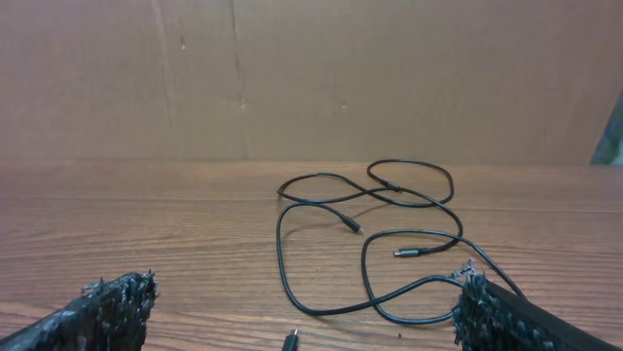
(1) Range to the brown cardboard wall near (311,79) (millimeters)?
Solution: 574 mm
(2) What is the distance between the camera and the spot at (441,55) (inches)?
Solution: 21.2 in
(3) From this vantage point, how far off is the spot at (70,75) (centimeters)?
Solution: 60.8 cm
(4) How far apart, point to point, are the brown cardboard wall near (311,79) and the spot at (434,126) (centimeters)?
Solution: 24.4 cm
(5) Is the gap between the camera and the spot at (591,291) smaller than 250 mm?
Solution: no
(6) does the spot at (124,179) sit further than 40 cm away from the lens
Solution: yes
